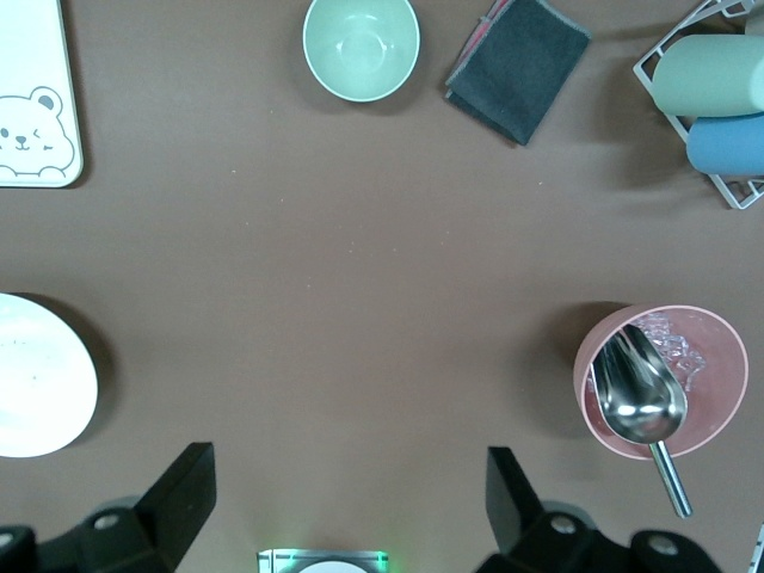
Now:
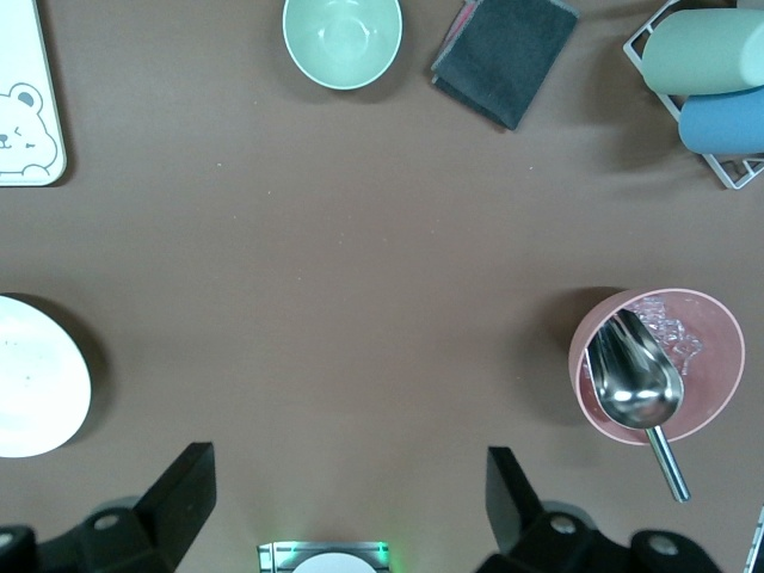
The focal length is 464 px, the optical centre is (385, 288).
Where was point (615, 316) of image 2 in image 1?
[620, 331]
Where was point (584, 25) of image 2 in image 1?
[595, 46]
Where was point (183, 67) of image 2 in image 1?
[202, 75]
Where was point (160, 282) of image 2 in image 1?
[170, 285]
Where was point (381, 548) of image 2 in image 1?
[380, 558]
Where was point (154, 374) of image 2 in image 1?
[161, 377]
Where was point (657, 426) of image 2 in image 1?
[660, 441]
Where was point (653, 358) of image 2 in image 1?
[657, 374]
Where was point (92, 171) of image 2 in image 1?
[108, 174]
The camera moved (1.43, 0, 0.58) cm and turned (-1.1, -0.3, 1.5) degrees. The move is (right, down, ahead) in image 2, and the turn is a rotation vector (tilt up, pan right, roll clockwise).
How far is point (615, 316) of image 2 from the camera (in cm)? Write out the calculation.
Same point in image 1: (620, 331)
Lens distortion: small
Without the rotation = (620, 331) rotated by (1.1, 0.3, -1.5) degrees = (624, 316)
Shift in x = 624 - 615 = 9 px, too small to triangulate
Depth ≈ 55.5 cm
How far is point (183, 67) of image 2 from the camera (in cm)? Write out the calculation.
Same point in image 1: (202, 75)
Lens distortion: small
Without the rotation = (202, 75) rotated by (1.1, 0.3, -1.5) degrees = (198, 69)
Shift in x = 198 - 183 = 15 px
Pixels from centre = 198 - 385 = -187 px
Depth = (focal length · move right - pixels from centre · move ahead) / shift = (464 · 1.43 - (-187) · 0.58) / 15 = (663.52 - (-108.46)) / 15 = 771.98 / 15 = 51.5 cm
